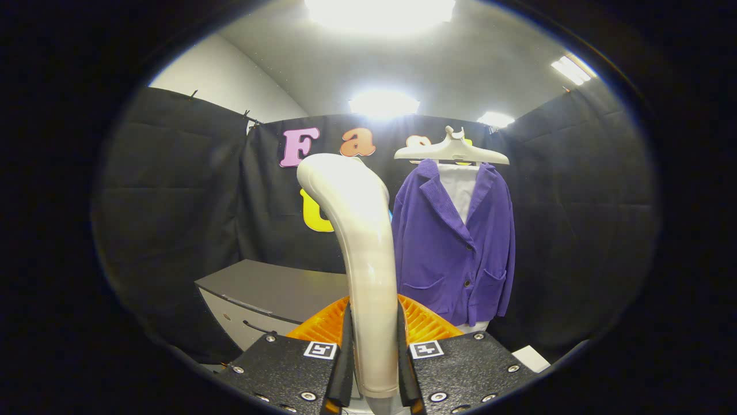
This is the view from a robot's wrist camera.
What's the depth of pixel (304,80) in this frame?
157.9 cm
Which sits in front relative to the camera, pixel (502,220) or pixel (409,131)?
pixel (502,220)
How far from the camera would you say pixel (528,181) is?
77.0 cm
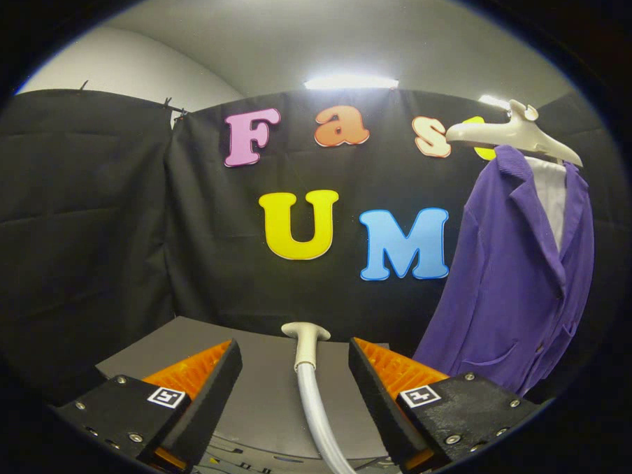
What's the depth of pixel (303,153) in this frame?
87.5 cm
Which sits in front relative to the camera, pixel (415,356) or pixel (173,251)?
pixel (415,356)
How far from the camera would you say pixel (292,391) is?
28.0 cm
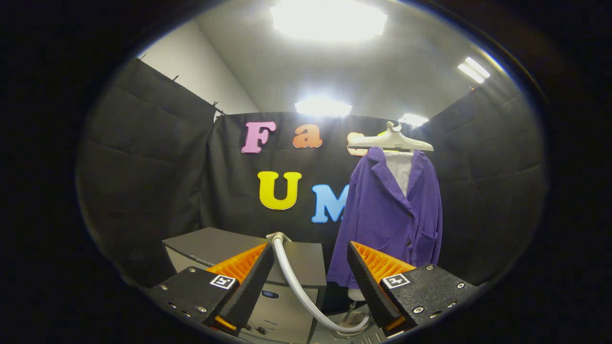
What's the depth of pixel (314,194) in this frame?
108.4 cm
Which sits in front relative to the camera, pixel (364,97) or pixel (192,133)?
pixel (192,133)
How far from the camera would you say pixel (223,200) is?
94.9 cm
